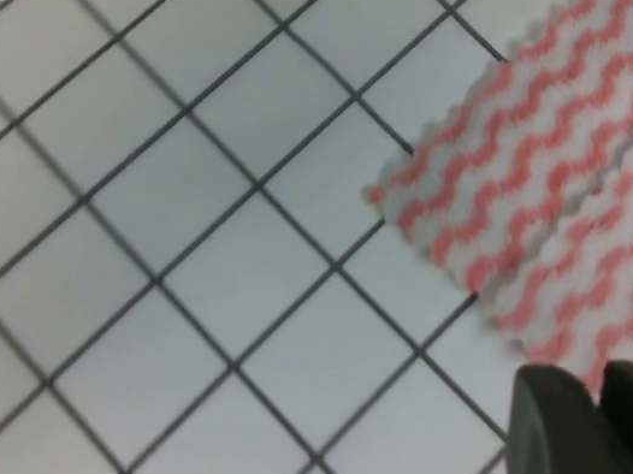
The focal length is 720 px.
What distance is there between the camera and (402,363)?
24.8cm

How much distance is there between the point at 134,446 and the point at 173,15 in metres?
0.164

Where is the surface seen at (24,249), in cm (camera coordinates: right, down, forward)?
(-10.6, 0.5, 26.1)

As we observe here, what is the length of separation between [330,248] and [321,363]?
41 millimetres

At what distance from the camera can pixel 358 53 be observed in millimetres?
279

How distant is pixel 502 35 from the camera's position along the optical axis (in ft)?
0.907

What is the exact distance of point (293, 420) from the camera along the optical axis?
0.244 metres

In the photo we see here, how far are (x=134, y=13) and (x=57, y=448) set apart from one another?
0.165 m

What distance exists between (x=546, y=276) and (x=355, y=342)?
2.74 inches

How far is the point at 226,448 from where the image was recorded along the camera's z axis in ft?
0.796

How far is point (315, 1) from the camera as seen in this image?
0.936 feet

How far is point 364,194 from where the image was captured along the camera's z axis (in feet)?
0.866

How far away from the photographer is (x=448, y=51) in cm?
27.7

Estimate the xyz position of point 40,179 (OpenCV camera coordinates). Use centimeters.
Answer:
(-10.3, -2.1, 26.8)
